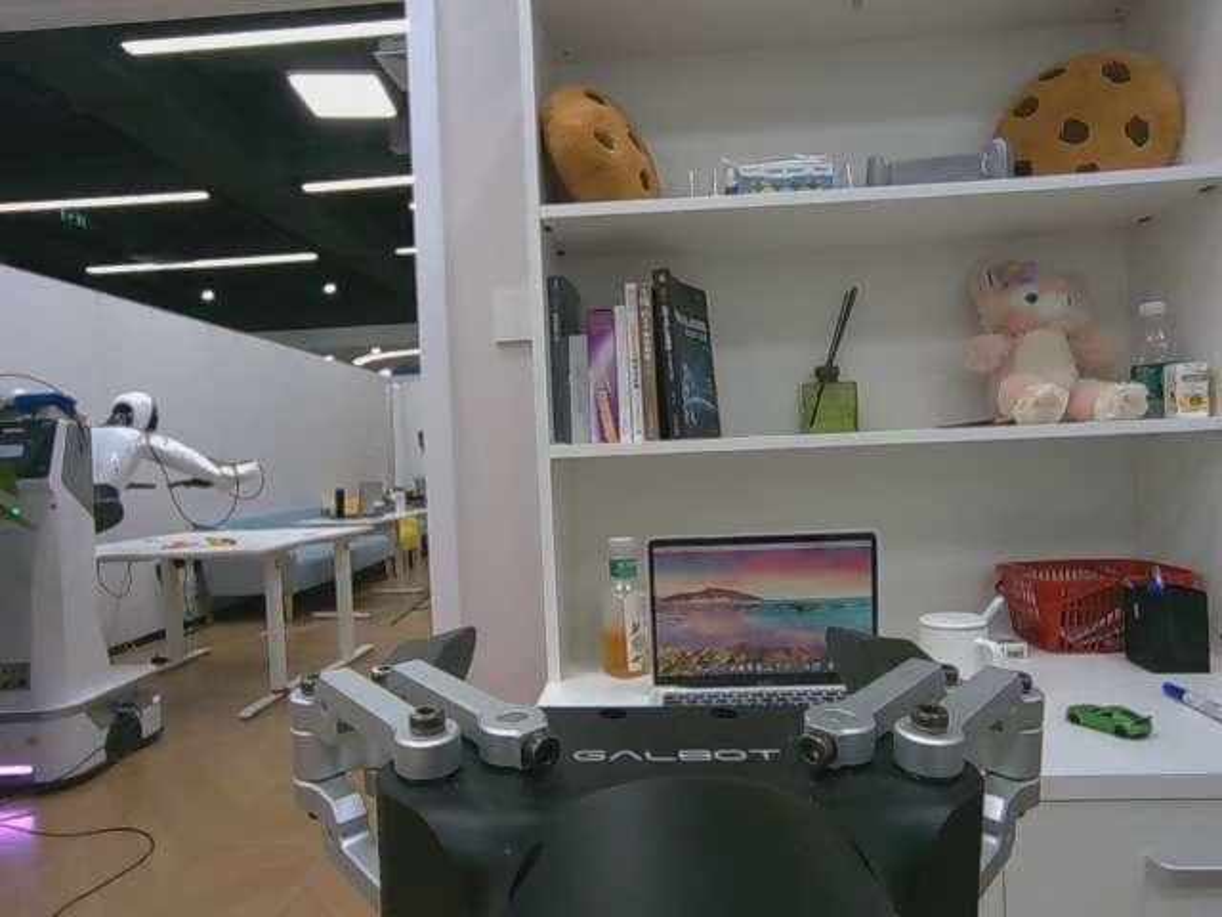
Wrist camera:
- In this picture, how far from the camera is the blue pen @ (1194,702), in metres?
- Roughly 0.90 m.
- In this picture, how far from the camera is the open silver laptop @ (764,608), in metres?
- Roughly 1.00 m.
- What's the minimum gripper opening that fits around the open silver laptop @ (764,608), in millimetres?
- 202 mm
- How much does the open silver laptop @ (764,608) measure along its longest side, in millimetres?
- It's 300 mm long.
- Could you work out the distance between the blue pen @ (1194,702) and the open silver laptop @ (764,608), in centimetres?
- About 52 cm.
